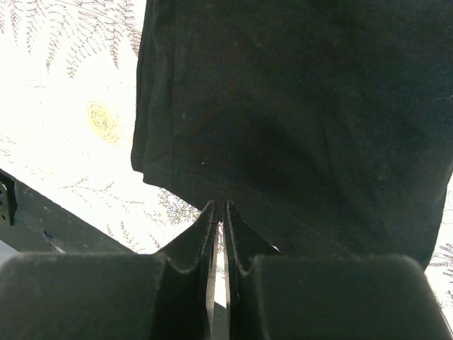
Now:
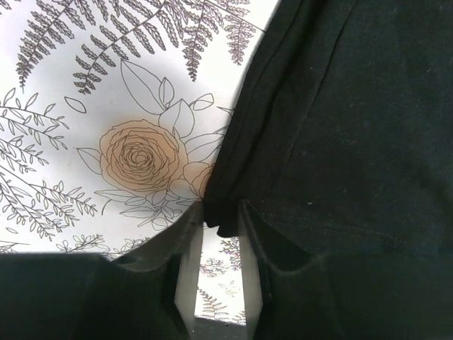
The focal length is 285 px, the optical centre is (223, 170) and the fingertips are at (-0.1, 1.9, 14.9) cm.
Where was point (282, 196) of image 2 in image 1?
[182, 155]
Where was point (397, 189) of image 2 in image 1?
[276, 158]
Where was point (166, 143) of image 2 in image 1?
[111, 111]
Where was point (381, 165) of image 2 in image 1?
[251, 132]
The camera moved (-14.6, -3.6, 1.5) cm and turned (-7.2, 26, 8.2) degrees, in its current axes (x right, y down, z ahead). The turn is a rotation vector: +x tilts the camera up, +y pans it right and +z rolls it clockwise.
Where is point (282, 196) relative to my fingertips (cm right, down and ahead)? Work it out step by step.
Match in image 1: (182, 155)
Lens distortion: small
Without the rotation = (182, 155) rotated by (7.2, -26, -8.2) degrees = (23, 130)
Parallax in x = 23 - 282 = -259 px
Pixels from centre = 23 - 223 = -200 px
Depth = (focal length × move right - pixels from centre × move ahead) / parallax = (285 × (-14.6) - (-200) × 1.5) / (-259) = (-4161 - (-300)) / (-259) = -3861 / (-259) = 14.9 cm
Right of the camera = (x - centre x) × depth / focal length = (282 - 223) × 14.9 / 285 = 3.1 cm
Down from the camera = (y - centre y) × depth / focal length = (196 - 170) × 14.9 / 285 = 1.4 cm
From the fingertips = (right, down, depth) - fingertips = (3.1, 1.4, 14.9) - (-0.1, 1.9, 14.9) = (3.2, -0.5, 0.0) cm
Between the fingers? maybe
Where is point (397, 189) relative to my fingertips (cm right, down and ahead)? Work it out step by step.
Match in image 1: (276, 158)
Lens distortion: small
Without the rotation = (276, 158) rotated by (7.2, -26, -8.2) degrees = (139, 122)
Parallax in x = 139 - 397 = -258 px
Pixels from centre = 139 - 223 = -84 px
Depth = (focal length × move right - pixels from centre × move ahead) / parallax = (285 × (-14.6) - (-84) × 1.5) / (-258) = (-4161 - (-126)) / (-258) = -4035 / (-258) = 15.6 cm
Right of the camera ≈ 9.7 cm
Down from the camera ≈ 1.0 cm
From the fingertips = (right, down, depth) - fingertips = (9.7, 1.0, 15.6) - (-0.1, 1.9, 14.9) = (9.8, -0.9, 0.7) cm
Between the fingers? no
